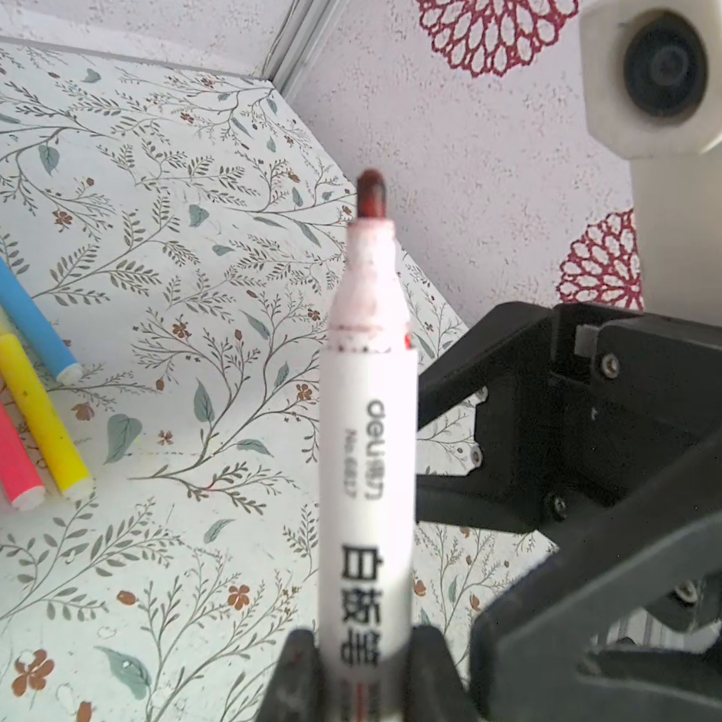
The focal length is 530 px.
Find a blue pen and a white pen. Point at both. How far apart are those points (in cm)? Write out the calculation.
Blue pen: pixel (28, 318), depth ≈ 31.7 cm
White pen: pixel (369, 361), depth ≈ 8.0 cm
Gap across the image ≈ 20.5 cm
Depth gap = 31.7 - 8.0 = 23.7 cm
Straight-line distance = √(gap across the image² + depth gap²) = √(20.5² + 23.7²) = 31.3 cm
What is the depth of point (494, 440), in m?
0.161
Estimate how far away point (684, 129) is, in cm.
10.9
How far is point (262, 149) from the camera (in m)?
0.612
